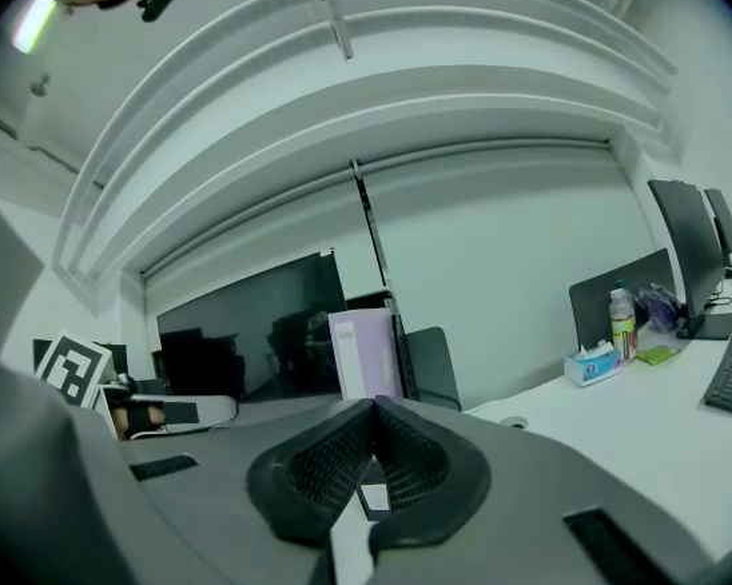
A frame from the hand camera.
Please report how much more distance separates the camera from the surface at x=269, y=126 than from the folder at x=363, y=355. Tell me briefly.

The gap is 46.6 cm.

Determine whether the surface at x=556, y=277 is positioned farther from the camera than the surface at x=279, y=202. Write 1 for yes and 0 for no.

0

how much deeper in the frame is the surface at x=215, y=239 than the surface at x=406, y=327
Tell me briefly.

Something like 23.9 cm.

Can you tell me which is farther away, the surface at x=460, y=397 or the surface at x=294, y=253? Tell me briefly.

The surface at x=294, y=253, I'd say.

